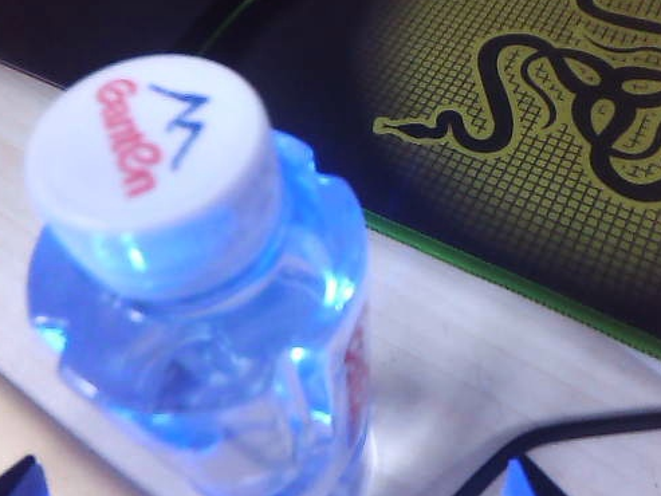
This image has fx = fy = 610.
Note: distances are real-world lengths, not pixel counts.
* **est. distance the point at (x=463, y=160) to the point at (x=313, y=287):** 133 mm
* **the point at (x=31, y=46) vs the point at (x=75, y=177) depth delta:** 154 mm
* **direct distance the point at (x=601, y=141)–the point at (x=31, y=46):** 214 mm
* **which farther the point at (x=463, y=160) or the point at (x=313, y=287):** The point at (x=463, y=160)
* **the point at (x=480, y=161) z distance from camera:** 214 mm
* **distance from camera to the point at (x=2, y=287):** 272 mm
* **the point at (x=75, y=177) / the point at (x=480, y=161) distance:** 164 mm
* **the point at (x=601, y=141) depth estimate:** 216 mm
